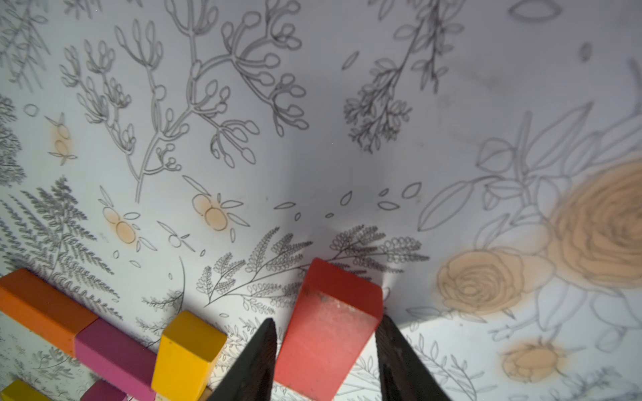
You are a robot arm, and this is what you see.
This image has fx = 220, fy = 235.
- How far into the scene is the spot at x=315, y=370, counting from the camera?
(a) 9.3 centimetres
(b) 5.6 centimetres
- a
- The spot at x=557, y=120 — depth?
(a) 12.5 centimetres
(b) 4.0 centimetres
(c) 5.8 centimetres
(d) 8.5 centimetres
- c
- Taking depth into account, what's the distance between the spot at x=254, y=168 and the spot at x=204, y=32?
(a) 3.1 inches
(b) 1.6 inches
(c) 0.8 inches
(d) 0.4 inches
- b
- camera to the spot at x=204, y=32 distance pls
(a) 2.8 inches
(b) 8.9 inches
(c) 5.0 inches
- a
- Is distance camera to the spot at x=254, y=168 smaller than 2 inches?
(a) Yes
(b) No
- b
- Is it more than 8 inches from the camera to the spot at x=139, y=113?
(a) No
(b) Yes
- a
